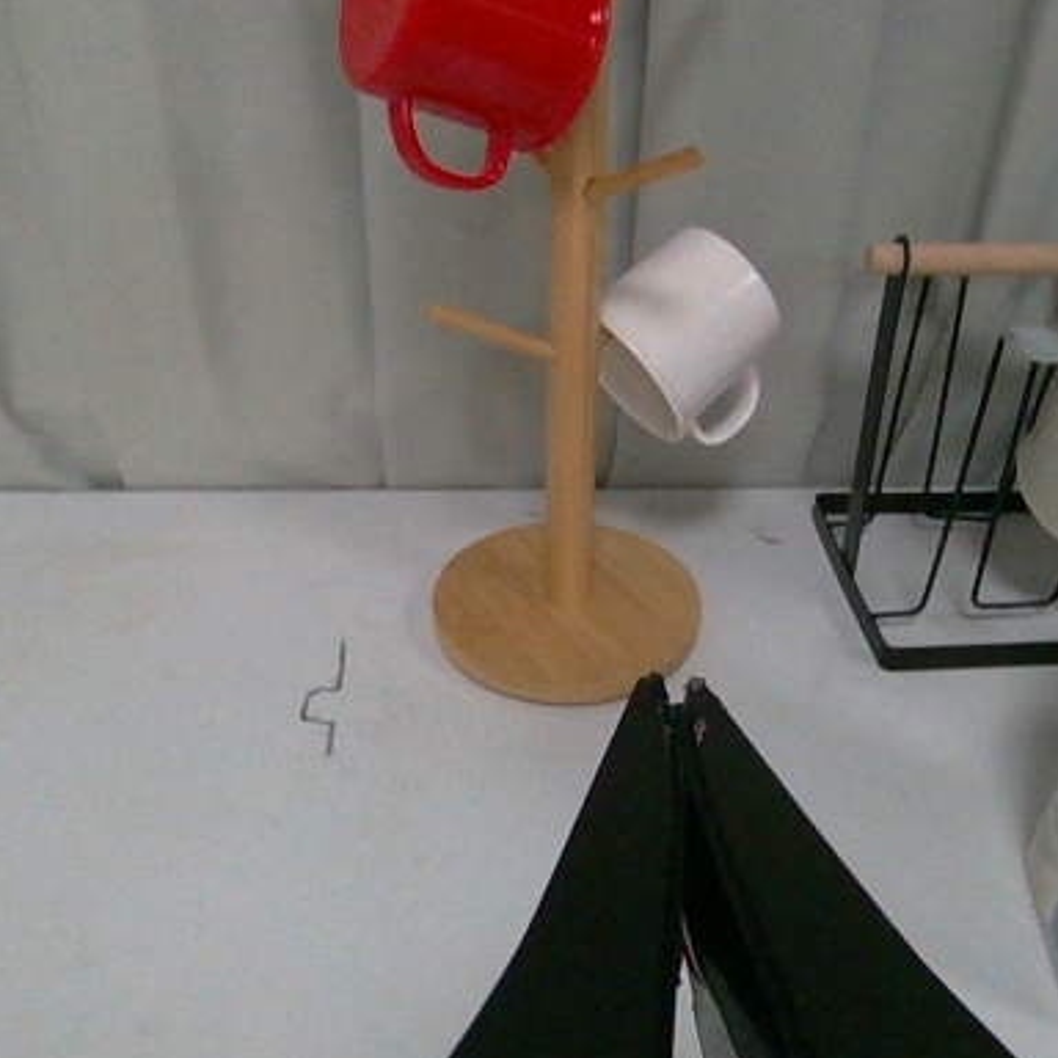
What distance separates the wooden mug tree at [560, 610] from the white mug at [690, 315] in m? 0.149
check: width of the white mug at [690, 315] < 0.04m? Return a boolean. false
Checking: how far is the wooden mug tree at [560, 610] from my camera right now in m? 0.505
